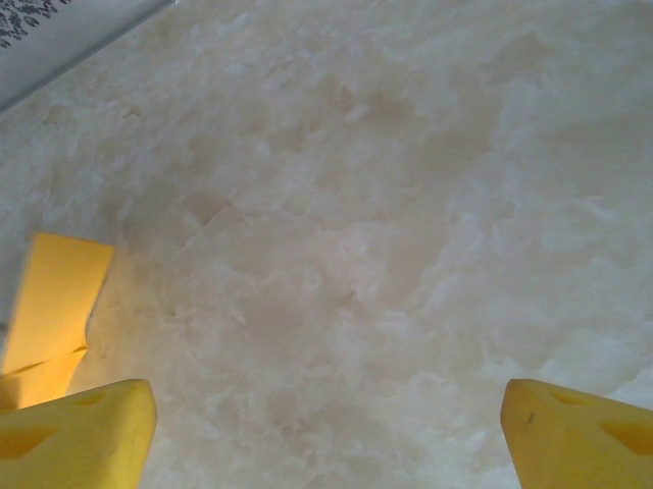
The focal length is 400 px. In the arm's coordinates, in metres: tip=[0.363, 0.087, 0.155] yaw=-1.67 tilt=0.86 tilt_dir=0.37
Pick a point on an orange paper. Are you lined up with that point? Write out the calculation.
Orange paper: pixel (55, 295)
Going straight down, the gripper lands at: (452, 380)
Gap right in the picture ≈ -0.303 m
Gap up in the picture ≈ 0.065 m
Picture right, in the arm's axes = (cos(yaw), sin(yaw)) = (cos(-1.67), sin(-1.67)) = (-0.099, -0.995)
Picture up, in the arm's axes = (-sin(yaw), cos(yaw)) = (0.995, -0.099)
Move = gap right × picture right + gap up × picture up = -0.303 × (-0.099, -0.995) + 0.065 × (0.995, -0.099) = (0.095, 0.295) m
Target = tip + move = (0.363, 0.087) + (0.095, 0.295) = (0.458, 0.382) m
Length of the move = √(0.095² + 0.295²) = 0.310 m
Lined up (within 0.02 m)? 0.310 ≥ 0.02, so no
